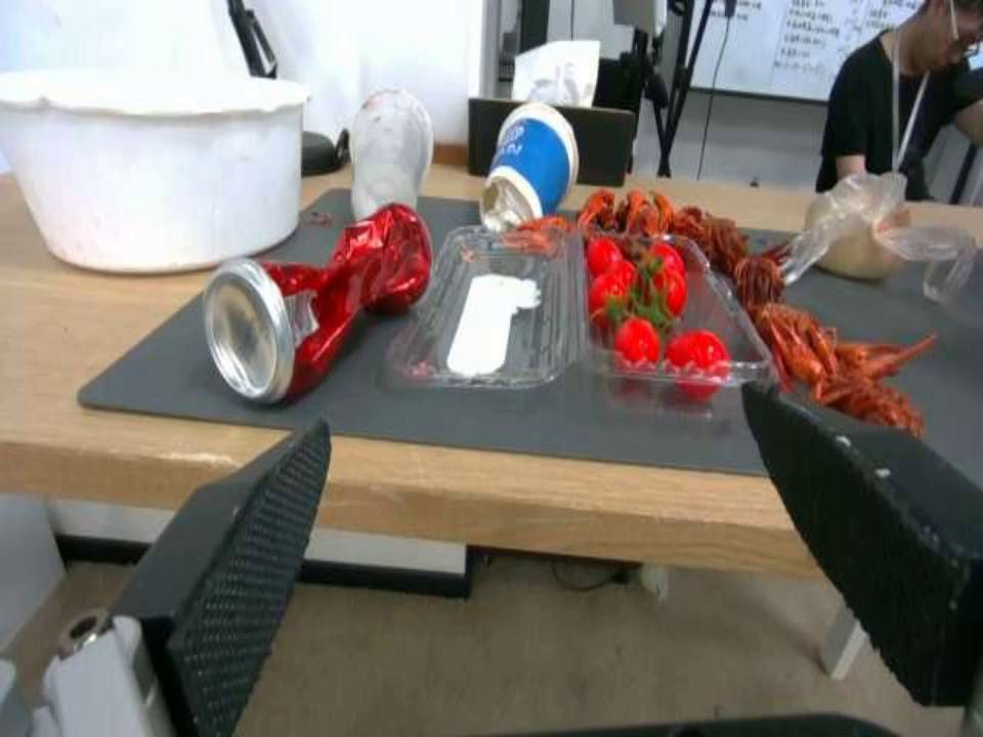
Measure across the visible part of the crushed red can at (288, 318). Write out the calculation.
True size ≈ 13.9 cm
Edge pixels: (209, 347), (429, 269)
Size in the image = √((429 − 209)² + (347 − 269)²) = 233 px
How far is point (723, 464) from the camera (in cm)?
24.3
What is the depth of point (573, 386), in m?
0.27
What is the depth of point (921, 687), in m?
0.07
